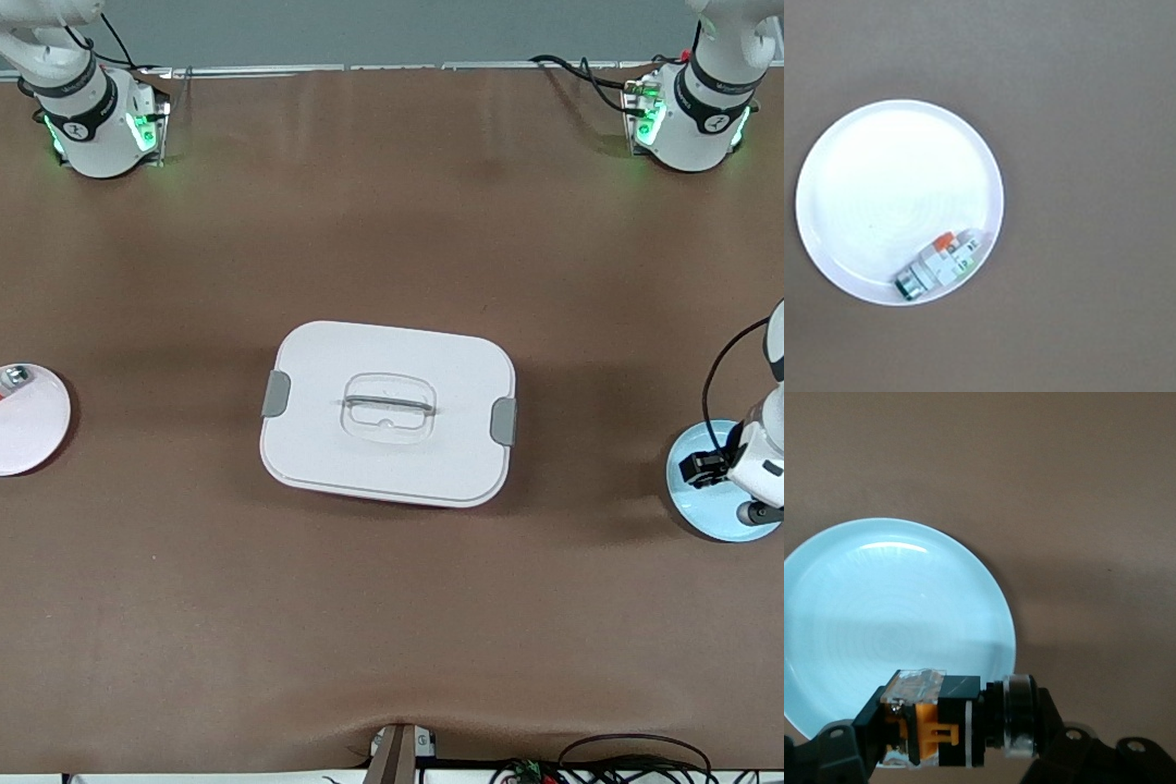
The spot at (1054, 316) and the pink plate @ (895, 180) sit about 0.200 metres from each other.
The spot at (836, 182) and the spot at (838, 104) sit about 0.069 metres from each other.
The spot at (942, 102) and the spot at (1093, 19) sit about 0.149 metres from each other.
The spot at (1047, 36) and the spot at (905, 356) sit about 0.318 metres from each other.
